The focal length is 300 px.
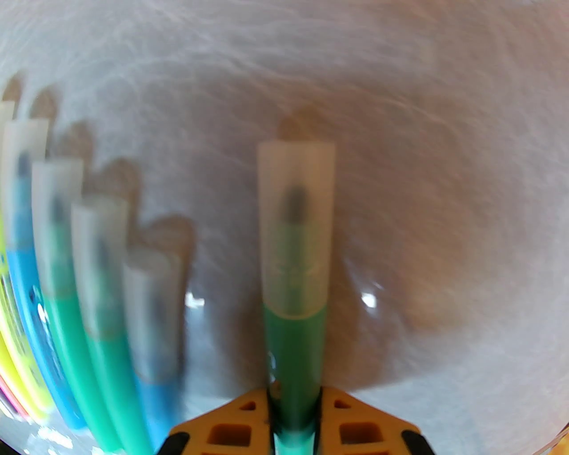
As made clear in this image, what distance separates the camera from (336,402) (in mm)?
78

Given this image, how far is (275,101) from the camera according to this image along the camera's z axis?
0.06m

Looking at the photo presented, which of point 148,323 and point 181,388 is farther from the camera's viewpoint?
point 181,388

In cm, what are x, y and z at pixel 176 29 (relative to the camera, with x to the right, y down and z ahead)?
(-2.6, -5.1, 5.2)

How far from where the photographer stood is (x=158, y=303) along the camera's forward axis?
0.221 ft

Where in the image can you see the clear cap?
(296,223)

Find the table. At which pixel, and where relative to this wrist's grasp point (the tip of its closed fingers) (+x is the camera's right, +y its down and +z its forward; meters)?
(444, 132), offset (0.038, -0.077, -0.026)

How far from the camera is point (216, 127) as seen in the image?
0.06 meters

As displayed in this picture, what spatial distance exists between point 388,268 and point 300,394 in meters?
0.04

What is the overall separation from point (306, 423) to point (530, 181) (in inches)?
4.09

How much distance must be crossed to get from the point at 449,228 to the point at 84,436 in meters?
0.20

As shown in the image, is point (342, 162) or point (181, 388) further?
point (181, 388)

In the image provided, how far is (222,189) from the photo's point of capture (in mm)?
67

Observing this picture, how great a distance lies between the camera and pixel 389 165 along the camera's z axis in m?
0.07

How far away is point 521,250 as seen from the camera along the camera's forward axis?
0.08 metres

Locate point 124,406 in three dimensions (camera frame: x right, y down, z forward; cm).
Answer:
(-5.4, 5.3, 7.6)

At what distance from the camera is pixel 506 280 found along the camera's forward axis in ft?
0.27

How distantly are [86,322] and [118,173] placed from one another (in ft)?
0.14
